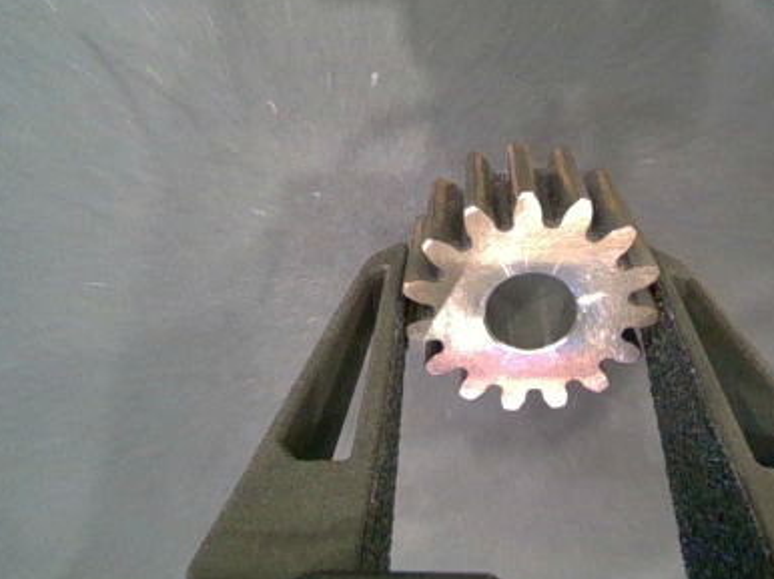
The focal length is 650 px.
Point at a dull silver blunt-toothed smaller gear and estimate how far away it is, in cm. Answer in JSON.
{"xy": [518, 237], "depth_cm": 10.0}
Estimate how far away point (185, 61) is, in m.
0.141
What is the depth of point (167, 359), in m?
0.181
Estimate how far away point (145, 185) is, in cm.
15.5
